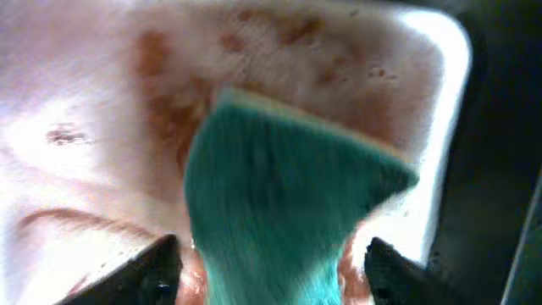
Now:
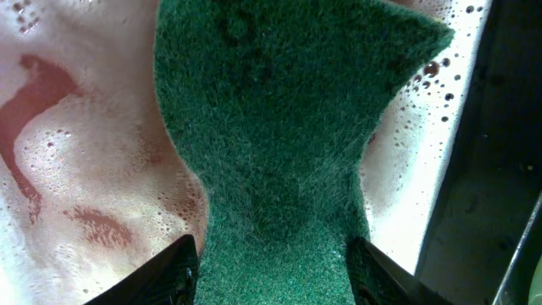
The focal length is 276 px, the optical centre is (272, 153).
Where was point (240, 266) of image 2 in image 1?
out of view
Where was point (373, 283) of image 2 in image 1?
on the gripper
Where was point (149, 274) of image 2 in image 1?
on the gripper
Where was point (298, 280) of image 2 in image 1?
out of view
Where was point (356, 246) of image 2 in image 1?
on the gripper
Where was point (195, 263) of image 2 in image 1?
on the gripper
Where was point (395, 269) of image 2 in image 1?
on the gripper
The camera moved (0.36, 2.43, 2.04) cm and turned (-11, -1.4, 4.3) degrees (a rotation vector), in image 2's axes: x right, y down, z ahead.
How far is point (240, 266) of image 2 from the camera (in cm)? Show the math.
Same point in image 1: out of view, so can't triangulate
Depth by eye ~ 9.9 cm
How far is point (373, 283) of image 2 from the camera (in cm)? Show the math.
Same point in image 1: it moves with the camera, so can't triangulate
Depth by eye ~ 7.4 cm
